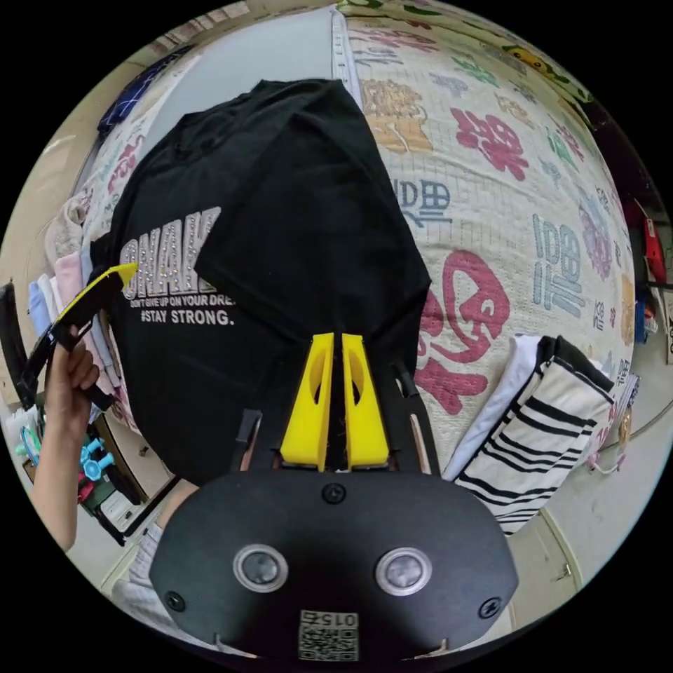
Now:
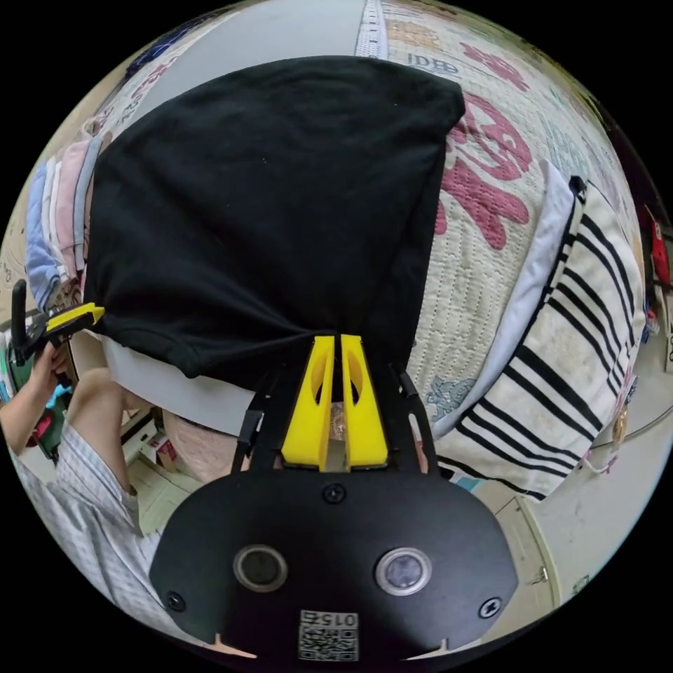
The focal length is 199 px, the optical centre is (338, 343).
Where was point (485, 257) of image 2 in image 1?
[443, 422]
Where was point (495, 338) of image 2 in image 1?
[449, 462]
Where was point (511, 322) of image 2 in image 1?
[460, 454]
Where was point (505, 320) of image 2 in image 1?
[455, 453]
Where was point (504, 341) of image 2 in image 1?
[454, 465]
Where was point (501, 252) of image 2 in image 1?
[457, 415]
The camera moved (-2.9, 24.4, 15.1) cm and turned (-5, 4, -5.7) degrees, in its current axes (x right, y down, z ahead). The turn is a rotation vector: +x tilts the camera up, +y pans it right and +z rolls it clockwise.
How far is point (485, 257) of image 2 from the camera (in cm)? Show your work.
Same point in image 1: (443, 422)
Lens distortion: too large to triangulate
Estimated depth ≈ 19.8 cm
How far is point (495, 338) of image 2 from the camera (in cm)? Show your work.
Same point in image 1: (449, 462)
Lens distortion: too large to triangulate
Estimated depth ≈ 22.0 cm
